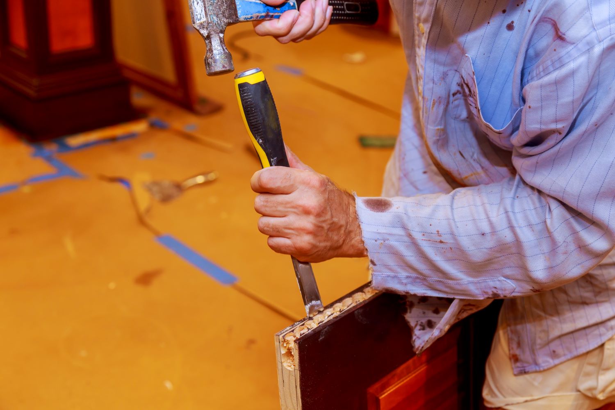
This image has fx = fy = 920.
The paint brush on floor near (x=176, y=187) sits deeper in the scene than the chisel near (x=272, y=157), by 133 cm.
Relative to the camera, the shirt pocket near (x=474, y=107) sits at a depth of 93 cm.
Measured from the camera, the blue painter's tape strip near (x=91, y=144) is 258 cm away.
